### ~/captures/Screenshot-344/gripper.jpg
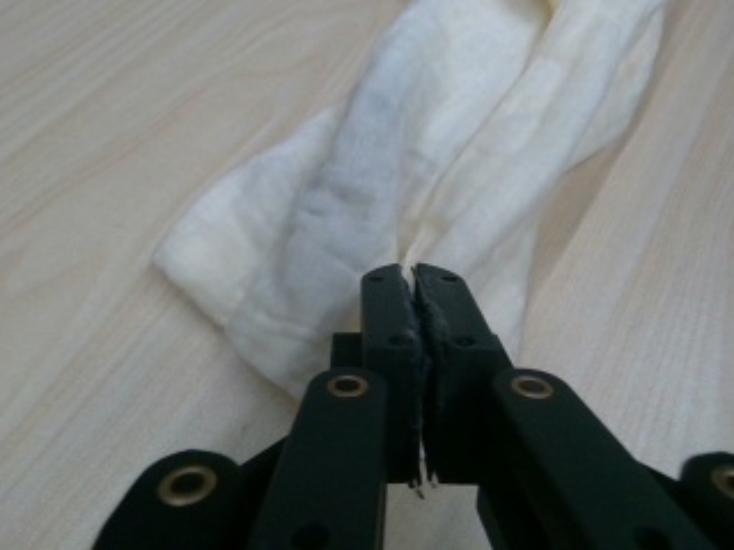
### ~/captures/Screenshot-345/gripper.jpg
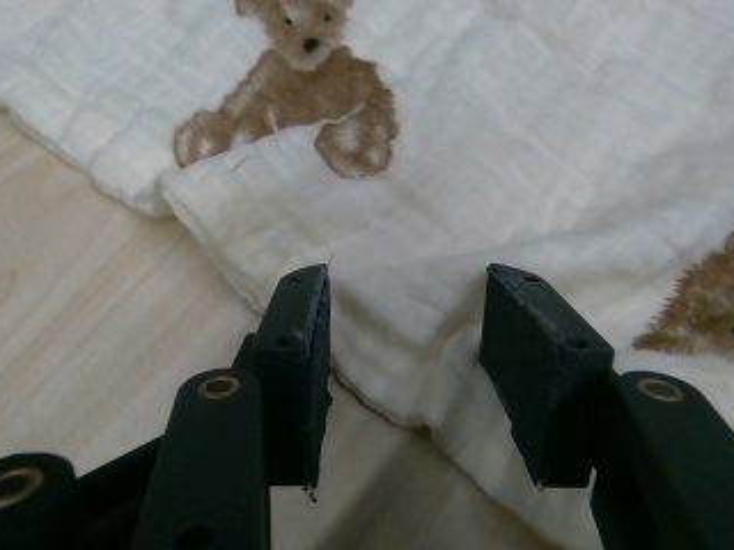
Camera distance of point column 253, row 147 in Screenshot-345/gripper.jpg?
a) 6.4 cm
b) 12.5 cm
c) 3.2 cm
b
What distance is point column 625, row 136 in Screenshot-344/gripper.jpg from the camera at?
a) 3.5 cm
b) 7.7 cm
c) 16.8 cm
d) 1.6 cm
c
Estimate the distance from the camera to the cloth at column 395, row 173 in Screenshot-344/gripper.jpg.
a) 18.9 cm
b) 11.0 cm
b
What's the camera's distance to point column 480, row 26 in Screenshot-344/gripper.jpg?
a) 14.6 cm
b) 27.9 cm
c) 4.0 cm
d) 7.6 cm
a
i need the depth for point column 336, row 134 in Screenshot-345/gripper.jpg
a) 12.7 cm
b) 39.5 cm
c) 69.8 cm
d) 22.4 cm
a
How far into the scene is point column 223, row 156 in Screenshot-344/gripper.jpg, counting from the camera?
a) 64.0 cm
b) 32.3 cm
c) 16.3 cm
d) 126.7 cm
c
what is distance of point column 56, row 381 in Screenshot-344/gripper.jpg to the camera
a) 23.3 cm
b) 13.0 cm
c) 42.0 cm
b
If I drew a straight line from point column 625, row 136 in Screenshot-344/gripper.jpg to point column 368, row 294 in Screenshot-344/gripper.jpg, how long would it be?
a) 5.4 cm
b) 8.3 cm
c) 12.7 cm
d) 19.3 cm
c
